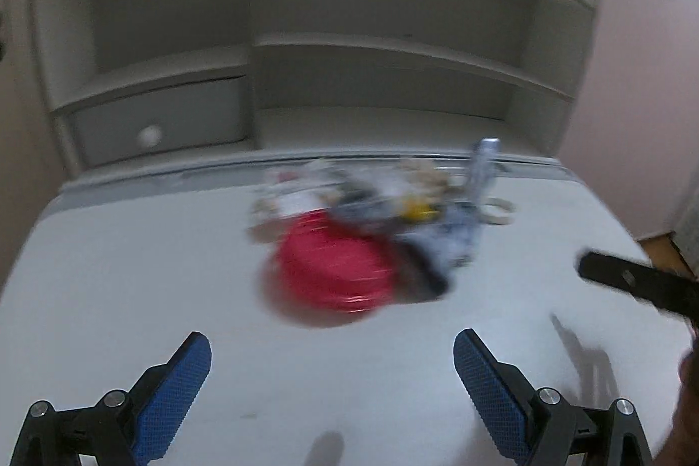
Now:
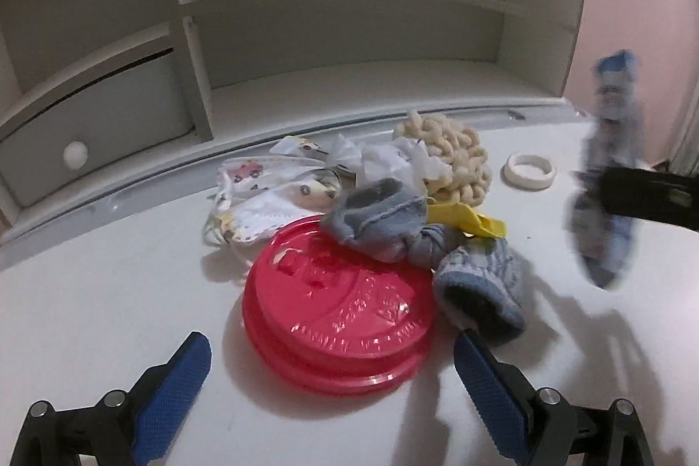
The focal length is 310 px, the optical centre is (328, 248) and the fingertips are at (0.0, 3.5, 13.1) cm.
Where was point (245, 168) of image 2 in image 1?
[287, 175]
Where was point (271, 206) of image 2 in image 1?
[303, 201]
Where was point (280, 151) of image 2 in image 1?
[314, 167]
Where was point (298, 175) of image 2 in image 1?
[324, 185]
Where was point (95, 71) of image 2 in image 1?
[180, 78]
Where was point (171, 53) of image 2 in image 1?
[242, 77]
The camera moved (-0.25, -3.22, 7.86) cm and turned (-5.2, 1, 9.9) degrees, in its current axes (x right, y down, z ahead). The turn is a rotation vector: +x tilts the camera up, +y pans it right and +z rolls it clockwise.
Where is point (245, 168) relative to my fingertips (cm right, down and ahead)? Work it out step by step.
Match in image 1: (287, 175)
Lens distortion: small
Without the rotation = (287, 175) rotated by (5.2, -1, -9.9) degrees = (266, 153)
Disparity in x = 266 − 245 = 21 px
Pixels from centre = 266 − 328 = -62 px
Depth = (focal length × move right − pixels from centre × move ahead) ÷ disparity = (310 × (-0.25) − (-62) × 7.86) ÷ 21 = (-77.5 − (-487.32)) ÷ 21 = 409.82 ÷ 21 = 19.5 cm
Right of the camera ≈ -5.4 cm
Down from the camera ≈ -5.3 cm
From the fingertips = (right, down, depth) − fingertips = (-5.4, -5.3, 19.5) − (0.0, 3.5, 13.1) = (-5.4, -8.8, 6.4) cm
Between the fingers? no
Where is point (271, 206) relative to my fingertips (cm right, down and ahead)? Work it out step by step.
Match in image 1: (303, 201)
Lens distortion: small
Without the rotation = (303, 201) rotated by (5.2, -1, -9.9) degrees = (287, 177)
Disparity in y = 177 − 206 = -29 px
Pixels from centre = 177 − 248 = -71 px
Depth = (focal length × move down − pixels from centre × move ahead) ÷ disparity = (310 × (-3.22) − (-71) × 7.86) ÷ (-29) = (-998.2 − (-558.06)) ÷ (-29) = -440.14 ÷ (-29) = 15.2 cm
Right of the camera = (x − centre x) × depth ÷ focal length = (271 − 328) × 15.2 ÷ 310 = -2.8 cm
Down from the camera = (y − centre y) × depth ÷ focal length = (206 − 248) × 15.2 ÷ 310 = -2.1 cm
From the fingertips = (right, down, depth) − fingertips = (-2.8, -2.1, 15.2) − (0.0, 3.5, 13.1) = (-2.8, -5.6, 2.1) cm
Between the fingers? no
